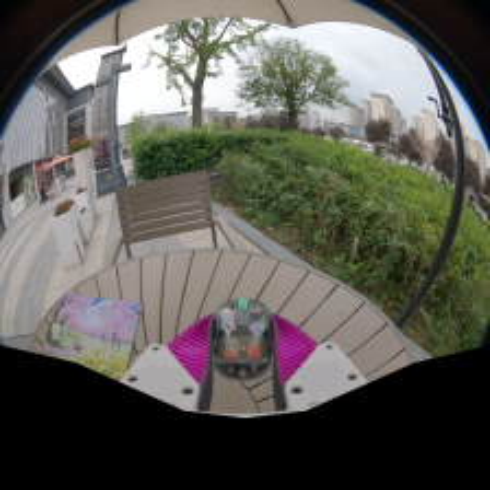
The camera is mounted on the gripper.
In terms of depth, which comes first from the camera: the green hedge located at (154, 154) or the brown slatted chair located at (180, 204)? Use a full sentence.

Of the green hedge located at (154, 154) and the brown slatted chair located at (180, 204), nearest the camera position is the brown slatted chair.

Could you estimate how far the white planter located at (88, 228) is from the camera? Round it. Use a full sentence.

The distance from the camera to the white planter located at (88, 228) comes out to 84 inches.

